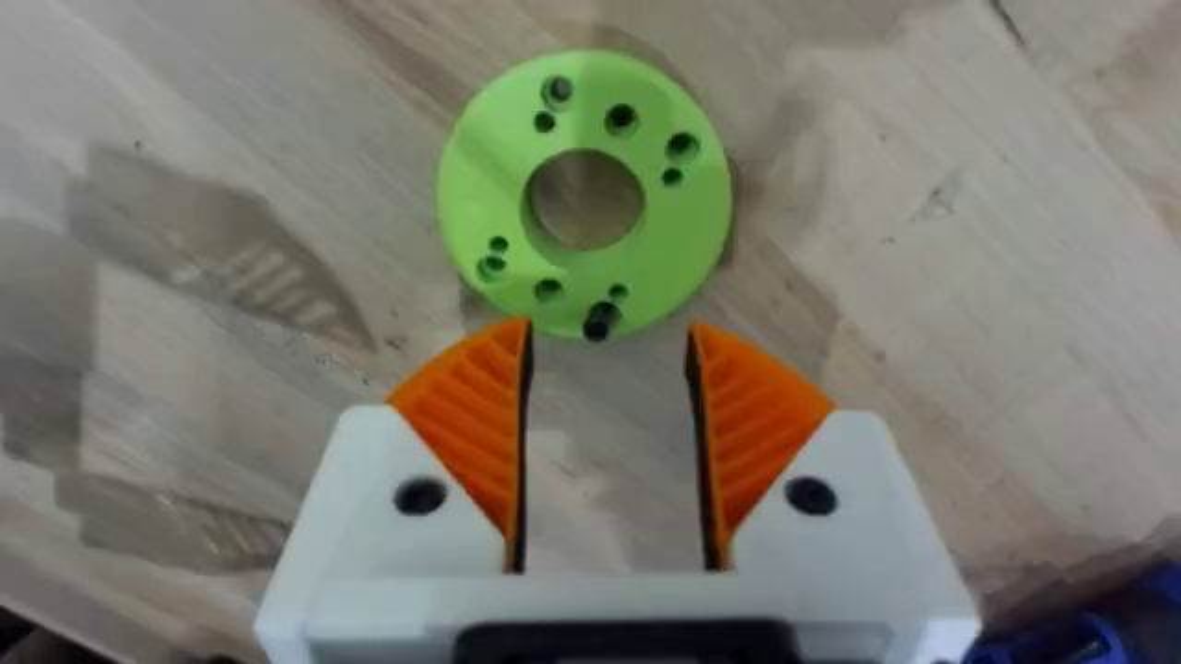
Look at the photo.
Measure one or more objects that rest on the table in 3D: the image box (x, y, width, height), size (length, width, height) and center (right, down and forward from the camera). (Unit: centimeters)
green plastic ring: [437, 52, 294, 289], [8.4, 8.3, 2.1], [-0.1, -4.2, 20.7] cm

